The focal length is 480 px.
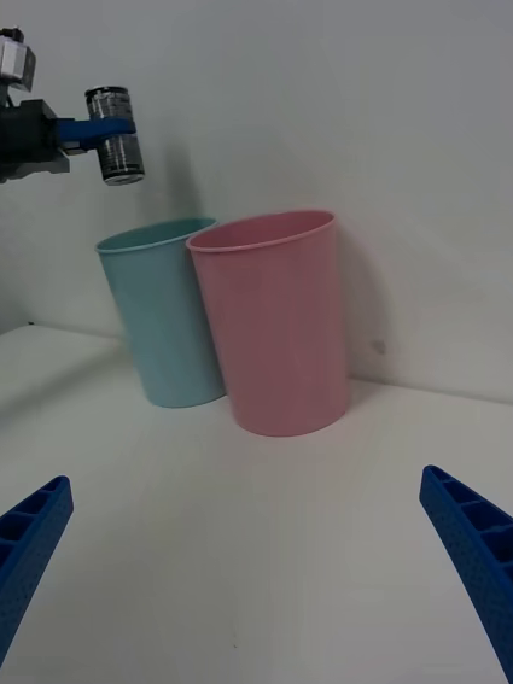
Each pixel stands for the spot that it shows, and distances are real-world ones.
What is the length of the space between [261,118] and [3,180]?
0.293 m

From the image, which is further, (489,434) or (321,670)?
(489,434)

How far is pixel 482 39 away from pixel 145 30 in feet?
1.323

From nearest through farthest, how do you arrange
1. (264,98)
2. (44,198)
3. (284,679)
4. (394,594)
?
(284,679) → (394,594) → (264,98) → (44,198)

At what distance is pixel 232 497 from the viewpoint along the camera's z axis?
460 millimetres

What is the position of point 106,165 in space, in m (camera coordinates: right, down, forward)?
(-0.158, -0.186, 0.499)

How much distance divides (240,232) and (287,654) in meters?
0.442

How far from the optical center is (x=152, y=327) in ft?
1.900

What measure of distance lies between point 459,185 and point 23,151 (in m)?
0.424

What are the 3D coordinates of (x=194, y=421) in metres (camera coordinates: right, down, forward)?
(-0.078, 0.101, 0.602)

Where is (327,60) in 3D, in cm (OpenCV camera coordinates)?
(7.2, -28.7, 48.7)

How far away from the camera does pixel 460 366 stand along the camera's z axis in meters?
0.540

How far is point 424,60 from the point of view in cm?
43.7

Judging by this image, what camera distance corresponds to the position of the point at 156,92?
62.3 centimetres

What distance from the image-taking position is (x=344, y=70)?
18.95 inches

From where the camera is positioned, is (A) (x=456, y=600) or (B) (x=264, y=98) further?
(B) (x=264, y=98)

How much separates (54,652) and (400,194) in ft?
1.675

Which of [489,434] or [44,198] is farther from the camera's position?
[44,198]

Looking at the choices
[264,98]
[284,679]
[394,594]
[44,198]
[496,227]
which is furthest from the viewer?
[44,198]

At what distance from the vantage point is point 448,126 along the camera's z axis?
44.8 cm

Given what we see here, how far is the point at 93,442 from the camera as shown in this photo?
0.592m

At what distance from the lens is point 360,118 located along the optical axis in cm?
49.2

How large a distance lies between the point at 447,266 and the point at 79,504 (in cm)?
45.9
